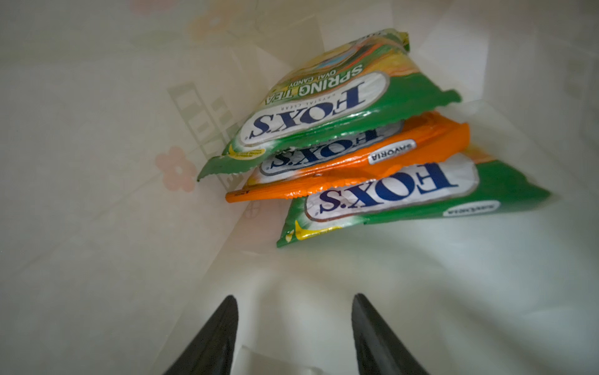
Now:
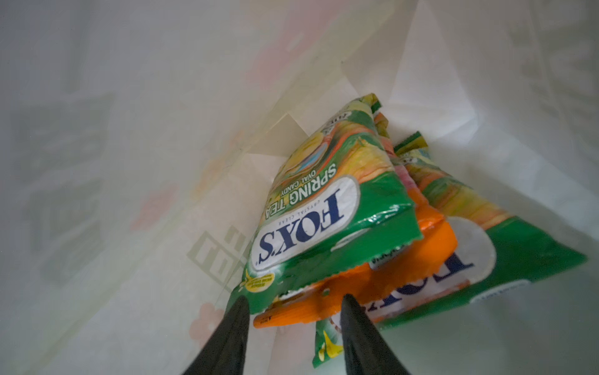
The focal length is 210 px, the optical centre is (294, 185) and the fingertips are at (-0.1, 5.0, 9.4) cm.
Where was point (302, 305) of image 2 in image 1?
[286, 184]
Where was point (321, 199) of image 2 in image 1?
[337, 92]
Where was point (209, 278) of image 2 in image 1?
[186, 128]
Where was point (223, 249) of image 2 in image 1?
[208, 112]
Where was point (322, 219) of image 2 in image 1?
[336, 107]
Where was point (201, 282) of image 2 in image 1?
[176, 125]
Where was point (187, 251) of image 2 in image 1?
[169, 87]
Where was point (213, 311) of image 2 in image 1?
[183, 159]
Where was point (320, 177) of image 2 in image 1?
[340, 76]
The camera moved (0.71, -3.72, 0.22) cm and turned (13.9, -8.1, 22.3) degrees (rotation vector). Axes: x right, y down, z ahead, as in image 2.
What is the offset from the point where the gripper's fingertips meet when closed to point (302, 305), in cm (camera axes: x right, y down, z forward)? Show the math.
Same point in image 1: (286, 184)
Lens distortion: small, but non-square pixels can throw off triangulation
Estimated depth ~ 12.1 cm
Right of the camera ~ 0.4 cm
Down from the camera ~ 6.5 cm
Offset = (right, down, depth) - fingertips = (0.4, 6.5, 12.1) - (-0.1, 5.0, 9.4) = (0.5, 1.5, 2.7) cm
Between the fingers? no
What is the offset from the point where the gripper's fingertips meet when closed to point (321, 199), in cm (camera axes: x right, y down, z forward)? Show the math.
Same point in image 1: (337, 92)
Lens distortion: small, but non-square pixels can throw off triangulation
Estimated depth ~ 12.6 cm
Right of the camera = (x - centre x) * depth / focal length = (321 - 294) * 12.6 / 210 = 1.6 cm
Down from the camera = (y - centre y) * depth / focal length = (199 - 185) * 12.6 / 210 = 0.8 cm
Offset = (right, down, depth) - fingertips = (1.6, 0.8, 12.6) - (-0.1, 5.0, 9.4) = (1.7, -4.2, 3.2) cm
Between the fingers? no
